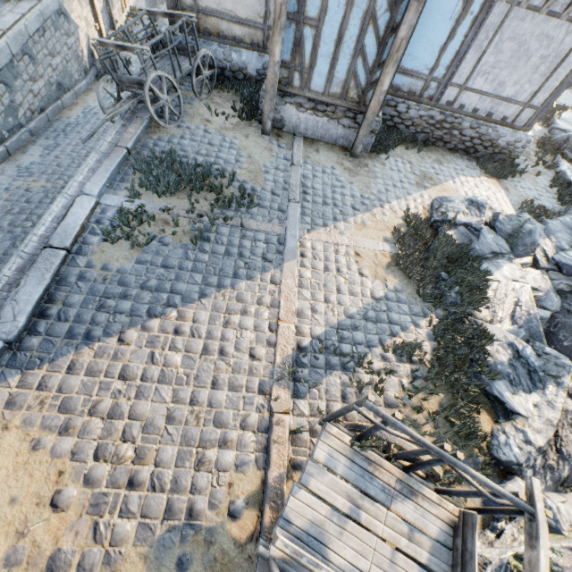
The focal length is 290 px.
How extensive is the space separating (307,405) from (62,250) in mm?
4806

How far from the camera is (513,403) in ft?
15.4

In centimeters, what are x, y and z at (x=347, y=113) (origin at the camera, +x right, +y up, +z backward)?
(166, 470, -777)

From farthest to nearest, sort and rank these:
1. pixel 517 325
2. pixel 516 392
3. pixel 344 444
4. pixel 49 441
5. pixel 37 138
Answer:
pixel 37 138
pixel 517 325
pixel 516 392
pixel 49 441
pixel 344 444

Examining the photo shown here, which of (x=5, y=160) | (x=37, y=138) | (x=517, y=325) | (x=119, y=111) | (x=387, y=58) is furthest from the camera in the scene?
(x=37, y=138)

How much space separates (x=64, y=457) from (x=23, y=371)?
134cm

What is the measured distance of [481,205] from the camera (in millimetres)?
6938

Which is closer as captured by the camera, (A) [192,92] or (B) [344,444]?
(B) [344,444]

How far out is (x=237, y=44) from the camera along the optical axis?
8.55 m

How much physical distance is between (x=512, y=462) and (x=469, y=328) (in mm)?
2170

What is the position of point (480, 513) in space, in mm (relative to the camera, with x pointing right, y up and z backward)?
(2129, -2492, -3133)

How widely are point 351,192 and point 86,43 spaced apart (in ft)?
50.8

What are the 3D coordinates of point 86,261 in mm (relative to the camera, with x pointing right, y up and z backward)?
(-3470, 427, -4969)

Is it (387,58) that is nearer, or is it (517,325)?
(517,325)

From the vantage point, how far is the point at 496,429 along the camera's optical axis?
4555 millimetres

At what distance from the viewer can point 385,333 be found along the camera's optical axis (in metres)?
5.23

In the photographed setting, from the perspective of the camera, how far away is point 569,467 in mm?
4531

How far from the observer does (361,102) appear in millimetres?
7500

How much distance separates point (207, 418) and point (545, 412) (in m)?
5.28

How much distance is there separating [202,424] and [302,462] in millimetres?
1465

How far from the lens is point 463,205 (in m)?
7.14

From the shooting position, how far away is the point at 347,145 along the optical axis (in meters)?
8.46

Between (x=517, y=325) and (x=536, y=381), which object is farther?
(x=517, y=325)
